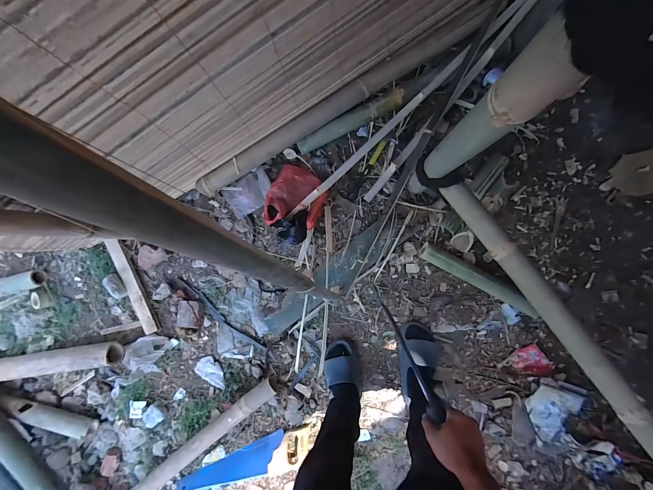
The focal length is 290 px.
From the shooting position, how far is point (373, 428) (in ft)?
3.517

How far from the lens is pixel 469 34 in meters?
0.982

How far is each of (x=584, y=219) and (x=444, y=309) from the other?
22.13 inches

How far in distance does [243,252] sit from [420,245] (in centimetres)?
91.9

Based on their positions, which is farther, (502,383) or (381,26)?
(502,383)

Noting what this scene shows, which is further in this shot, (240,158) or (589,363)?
(240,158)

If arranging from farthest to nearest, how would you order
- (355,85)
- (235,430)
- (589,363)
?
(235,430) > (355,85) > (589,363)

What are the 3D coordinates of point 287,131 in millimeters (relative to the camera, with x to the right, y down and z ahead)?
(-137, -404, 1043)

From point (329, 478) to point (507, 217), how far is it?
3.147 feet

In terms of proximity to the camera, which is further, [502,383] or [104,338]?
[104,338]

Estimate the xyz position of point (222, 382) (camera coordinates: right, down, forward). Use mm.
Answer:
(-407, 534, 1145)

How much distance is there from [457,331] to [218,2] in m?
1.146

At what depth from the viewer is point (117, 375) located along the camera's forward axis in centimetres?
118.0

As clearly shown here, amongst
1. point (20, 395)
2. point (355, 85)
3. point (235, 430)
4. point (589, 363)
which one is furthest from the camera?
point (20, 395)

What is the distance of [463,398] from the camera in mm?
1046

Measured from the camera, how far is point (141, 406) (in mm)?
1158

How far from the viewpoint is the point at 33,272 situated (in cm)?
116.4

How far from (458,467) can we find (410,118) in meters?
1.022

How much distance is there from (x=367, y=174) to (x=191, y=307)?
0.849 m

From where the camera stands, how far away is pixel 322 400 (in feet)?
3.603

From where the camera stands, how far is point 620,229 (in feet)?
3.273

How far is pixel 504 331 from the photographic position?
1.029 metres

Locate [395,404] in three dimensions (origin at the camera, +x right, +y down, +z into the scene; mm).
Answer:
(246, 571, 1052)
